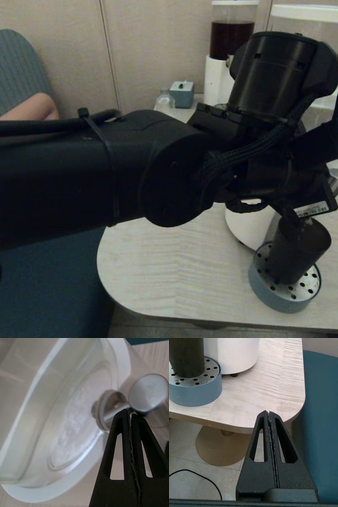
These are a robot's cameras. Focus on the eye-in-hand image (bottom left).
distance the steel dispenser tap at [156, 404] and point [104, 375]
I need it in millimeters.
The steel dispenser tap at [156, 404] and point [104, 375] sit about 84 mm from each other.
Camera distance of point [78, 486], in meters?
The camera is separated from point [78, 486] by 0.176 m.
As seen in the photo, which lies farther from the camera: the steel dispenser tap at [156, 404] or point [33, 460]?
In terms of distance to the camera, between the steel dispenser tap at [156, 404] and point [33, 460] the larger belongs to point [33, 460].
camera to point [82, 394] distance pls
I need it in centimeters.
From where the picture was taken, point [82, 394] is about 16.9 cm away.
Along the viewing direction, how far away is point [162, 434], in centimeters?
The distance between the lens and point [162, 434] is 12.5 cm.
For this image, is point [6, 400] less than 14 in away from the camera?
Yep
